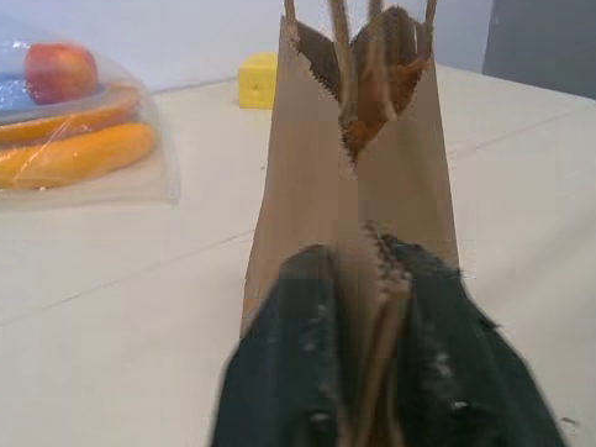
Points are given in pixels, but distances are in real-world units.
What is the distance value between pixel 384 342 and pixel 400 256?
1.4 cm

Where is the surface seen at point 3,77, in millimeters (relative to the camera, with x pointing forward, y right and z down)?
(491, -294, -146)

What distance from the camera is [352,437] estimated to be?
68 millimetres

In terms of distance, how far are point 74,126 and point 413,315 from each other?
0.45m

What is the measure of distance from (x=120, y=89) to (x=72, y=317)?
290 mm

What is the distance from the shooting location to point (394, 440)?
0.07 metres

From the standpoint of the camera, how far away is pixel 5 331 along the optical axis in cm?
28.9

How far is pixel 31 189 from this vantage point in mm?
437

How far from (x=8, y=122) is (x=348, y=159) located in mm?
438

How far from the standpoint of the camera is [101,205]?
40.8cm

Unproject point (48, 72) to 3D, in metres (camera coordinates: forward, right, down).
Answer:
(0.497, -0.251, -0.153)

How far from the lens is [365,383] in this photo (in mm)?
69

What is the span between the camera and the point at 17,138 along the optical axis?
1.405 ft

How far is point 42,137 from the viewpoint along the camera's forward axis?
0.43 meters

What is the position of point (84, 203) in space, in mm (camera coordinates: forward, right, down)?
(414, -179, -17)

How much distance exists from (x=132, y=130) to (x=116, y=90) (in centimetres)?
5.6

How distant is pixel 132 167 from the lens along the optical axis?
0.47 metres
